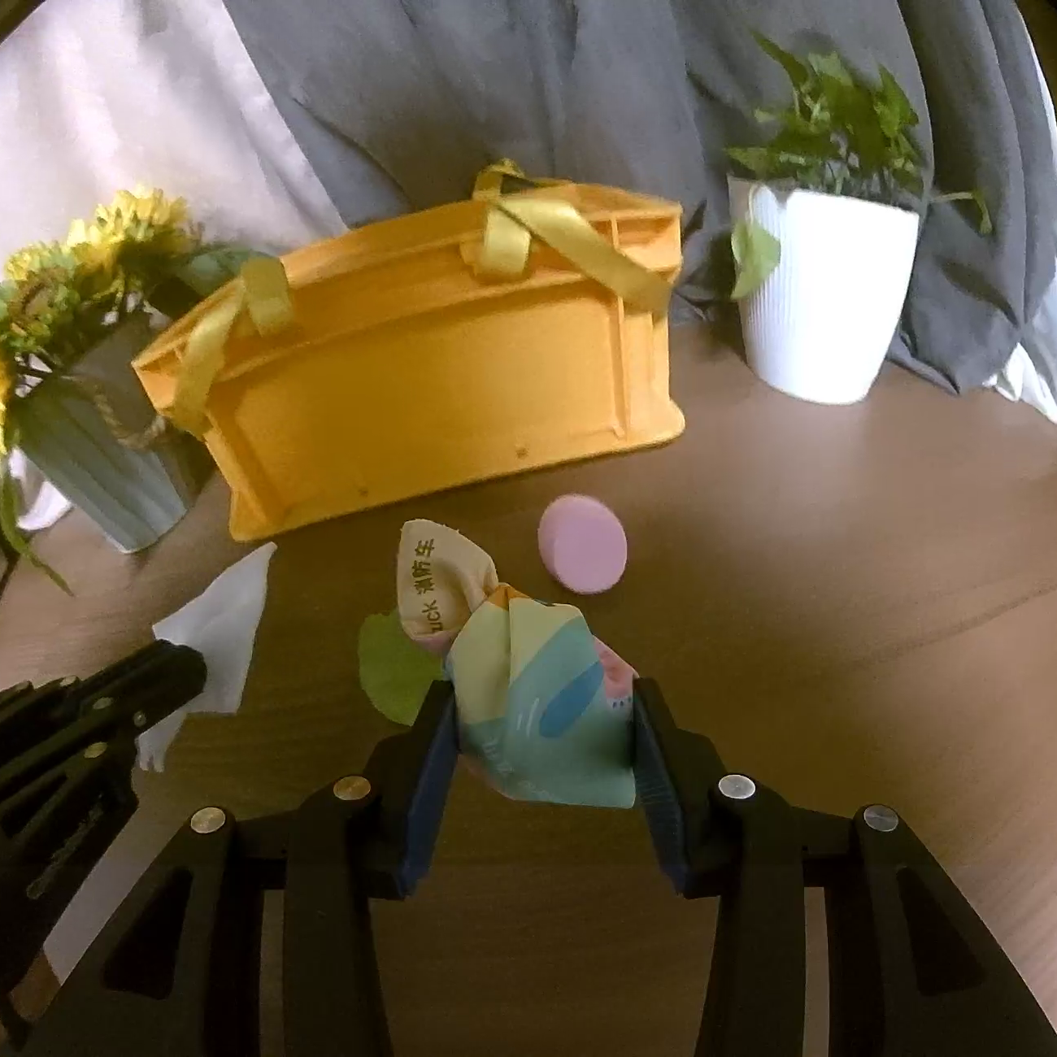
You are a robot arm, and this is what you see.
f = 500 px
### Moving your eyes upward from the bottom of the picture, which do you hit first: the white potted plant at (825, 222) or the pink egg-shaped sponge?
The pink egg-shaped sponge.

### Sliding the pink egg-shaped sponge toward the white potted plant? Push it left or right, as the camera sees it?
Right.

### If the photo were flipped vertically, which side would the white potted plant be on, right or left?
Right.

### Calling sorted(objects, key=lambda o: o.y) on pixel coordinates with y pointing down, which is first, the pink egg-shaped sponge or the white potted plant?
The white potted plant.

